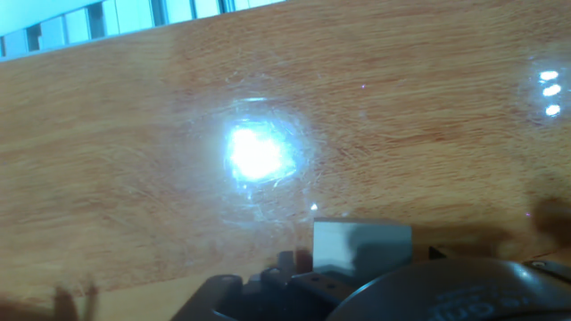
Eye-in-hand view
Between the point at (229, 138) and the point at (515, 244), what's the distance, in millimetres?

Around 192 mm.

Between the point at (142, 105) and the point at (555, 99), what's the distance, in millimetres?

Around 267 mm.

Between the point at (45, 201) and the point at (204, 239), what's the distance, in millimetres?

Around 109 mm.

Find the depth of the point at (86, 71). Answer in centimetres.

Close to 27.3 cm.

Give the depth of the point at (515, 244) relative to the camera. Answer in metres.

Roughly 0.251 m from the viewpoint.

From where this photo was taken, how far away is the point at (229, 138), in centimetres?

It's 26.5 cm away.

